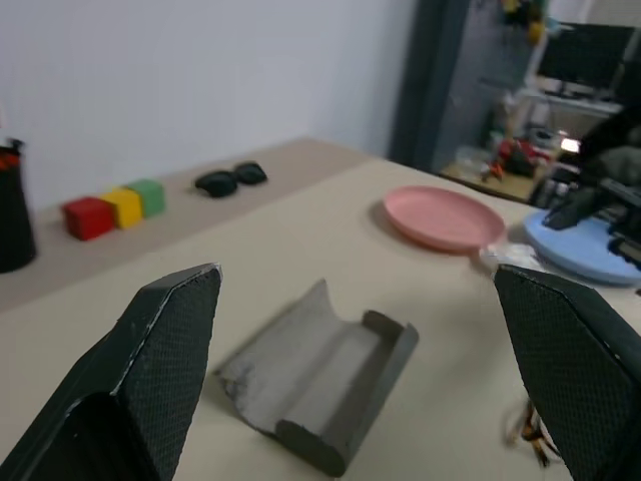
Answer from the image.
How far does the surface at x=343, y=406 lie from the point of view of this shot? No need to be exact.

31 cm

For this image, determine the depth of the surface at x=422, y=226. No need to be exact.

61 cm

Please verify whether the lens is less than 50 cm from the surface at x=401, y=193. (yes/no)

No

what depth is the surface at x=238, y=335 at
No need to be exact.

37 cm

